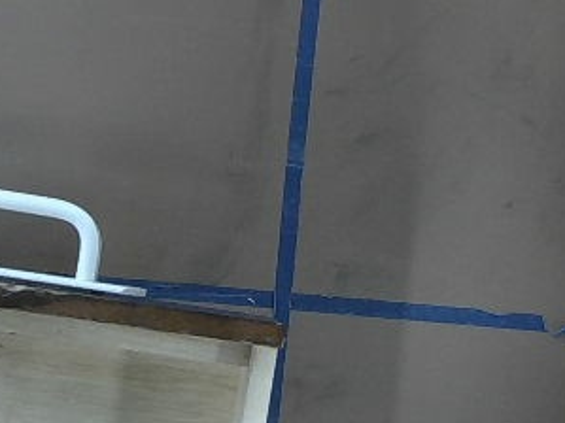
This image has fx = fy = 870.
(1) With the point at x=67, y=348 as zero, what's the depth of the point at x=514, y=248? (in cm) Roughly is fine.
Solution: Approx. 13 centimeters.
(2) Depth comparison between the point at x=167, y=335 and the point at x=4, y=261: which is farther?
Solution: The point at x=4, y=261.
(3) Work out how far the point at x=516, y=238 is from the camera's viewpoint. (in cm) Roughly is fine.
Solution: Approx. 50 centimeters.
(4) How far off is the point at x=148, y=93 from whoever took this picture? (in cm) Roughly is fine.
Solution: Approx. 48 centimeters.
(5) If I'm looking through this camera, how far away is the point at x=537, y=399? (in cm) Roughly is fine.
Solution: Approx. 51 centimeters.
